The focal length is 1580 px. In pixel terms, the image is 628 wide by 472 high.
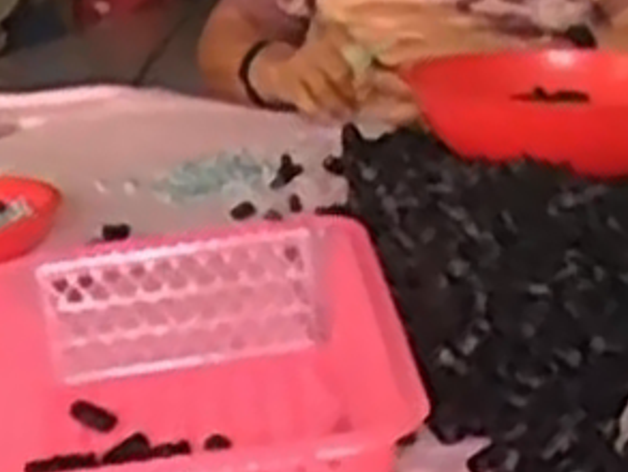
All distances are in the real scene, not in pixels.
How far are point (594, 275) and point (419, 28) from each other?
0.594 metres

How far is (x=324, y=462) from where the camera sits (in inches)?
25.42

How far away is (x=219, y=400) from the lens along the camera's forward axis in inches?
33.89

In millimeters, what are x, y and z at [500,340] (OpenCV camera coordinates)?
(96, 53, 808)

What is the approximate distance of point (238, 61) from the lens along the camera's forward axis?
152.1 cm

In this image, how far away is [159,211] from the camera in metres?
1.183

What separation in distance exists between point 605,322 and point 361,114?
1.975 ft

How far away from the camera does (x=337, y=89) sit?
1344 mm

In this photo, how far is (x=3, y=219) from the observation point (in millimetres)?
1179

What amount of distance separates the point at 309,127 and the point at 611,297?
1.773ft

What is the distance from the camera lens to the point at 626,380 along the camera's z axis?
2.662 feet

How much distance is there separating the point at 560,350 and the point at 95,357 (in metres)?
0.263

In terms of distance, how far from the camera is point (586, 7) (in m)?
1.412

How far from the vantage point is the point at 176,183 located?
124.0 centimetres

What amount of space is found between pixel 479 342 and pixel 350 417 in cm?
7.6

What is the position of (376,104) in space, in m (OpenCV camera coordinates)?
(0.054, -0.115, 1.380)

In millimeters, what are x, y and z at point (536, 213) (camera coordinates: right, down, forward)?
(132, -13, 926)
